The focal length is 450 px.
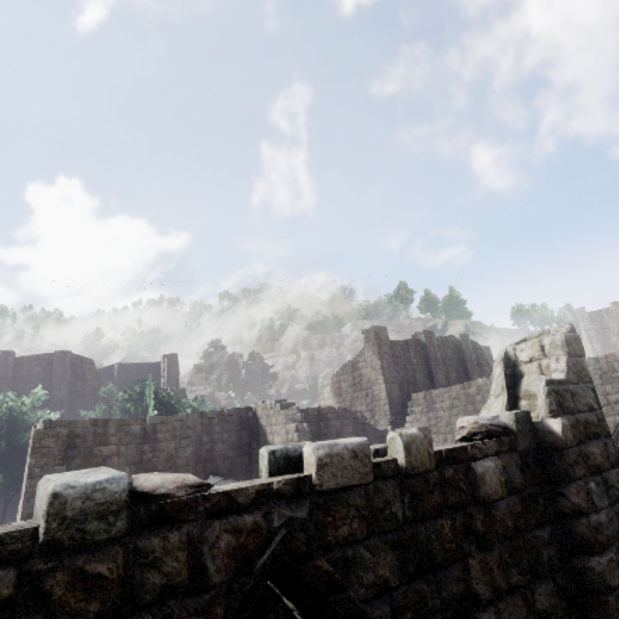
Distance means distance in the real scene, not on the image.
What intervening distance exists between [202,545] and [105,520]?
709mm

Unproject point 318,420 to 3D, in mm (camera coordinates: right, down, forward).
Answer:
(535, 6403, 27349)

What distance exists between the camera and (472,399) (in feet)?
81.2

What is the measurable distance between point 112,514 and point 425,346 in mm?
32773

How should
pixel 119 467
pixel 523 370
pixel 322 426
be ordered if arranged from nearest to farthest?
pixel 523 370 → pixel 119 467 → pixel 322 426

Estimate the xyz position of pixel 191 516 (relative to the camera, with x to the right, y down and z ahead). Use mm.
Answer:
(-823, 1412, 3304)

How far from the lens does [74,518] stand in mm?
2828

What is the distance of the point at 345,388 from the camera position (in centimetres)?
3429

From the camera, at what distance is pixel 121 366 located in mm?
50602

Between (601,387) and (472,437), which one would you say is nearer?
(472,437)

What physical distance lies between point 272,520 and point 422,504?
163 cm

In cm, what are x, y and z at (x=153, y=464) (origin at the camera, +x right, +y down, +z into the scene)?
(-727, 706, 2185)

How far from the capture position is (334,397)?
35334mm

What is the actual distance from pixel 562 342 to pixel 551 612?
10.5 feet

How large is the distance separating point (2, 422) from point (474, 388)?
98.7 ft

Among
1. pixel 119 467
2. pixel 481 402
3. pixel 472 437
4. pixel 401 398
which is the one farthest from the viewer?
pixel 401 398

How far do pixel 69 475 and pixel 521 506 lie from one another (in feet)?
15.2

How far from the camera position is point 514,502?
17.2 feet

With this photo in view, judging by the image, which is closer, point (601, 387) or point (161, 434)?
point (601, 387)

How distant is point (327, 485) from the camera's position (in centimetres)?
387

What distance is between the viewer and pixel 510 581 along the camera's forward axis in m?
4.88

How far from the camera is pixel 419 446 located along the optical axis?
14.9 ft

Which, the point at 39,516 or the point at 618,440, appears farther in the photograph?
the point at 618,440
